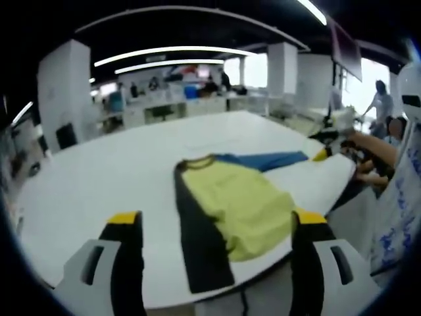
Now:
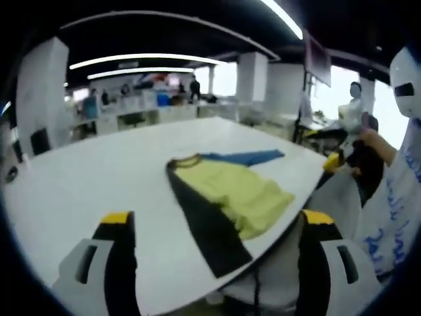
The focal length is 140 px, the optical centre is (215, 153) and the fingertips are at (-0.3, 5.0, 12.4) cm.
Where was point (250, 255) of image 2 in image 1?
[234, 279]
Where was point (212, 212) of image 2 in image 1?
[205, 227]
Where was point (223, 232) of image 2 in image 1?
[212, 249]
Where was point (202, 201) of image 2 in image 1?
[198, 212]
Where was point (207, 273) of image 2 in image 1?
[184, 287]
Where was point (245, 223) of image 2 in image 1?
[238, 243]
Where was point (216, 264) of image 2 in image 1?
[195, 280]
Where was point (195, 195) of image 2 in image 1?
[193, 205]
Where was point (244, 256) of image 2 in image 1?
[226, 279]
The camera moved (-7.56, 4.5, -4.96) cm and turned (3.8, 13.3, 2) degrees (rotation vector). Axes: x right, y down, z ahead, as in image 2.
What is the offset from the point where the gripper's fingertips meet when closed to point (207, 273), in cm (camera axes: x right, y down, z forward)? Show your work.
In image 1: (184, 287)
Lens distortion: too large to triangulate
Estimated depth: about 19.0 cm
Right of the camera: about -1.5 cm
Down from the camera: about 22.4 cm
Offset = (right, down, depth) - fingertips = (-1.5, 22.4, 19.0) - (-0.3, 5.0, 12.4) = (-1.2, 17.4, 6.6) cm
Between the fingers? no
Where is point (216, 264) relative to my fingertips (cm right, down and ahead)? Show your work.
In image 1: (195, 280)
Lens distortion: too large to triangulate
Estimated depth: about 20.9 cm
Right of the camera: about 0.1 cm
Down from the camera: about 21.4 cm
Offset = (right, down, depth) - fingertips = (0.1, 21.4, 20.9) - (-0.3, 5.0, 12.4) = (0.4, 16.4, 8.5) cm
Between the fingers? no
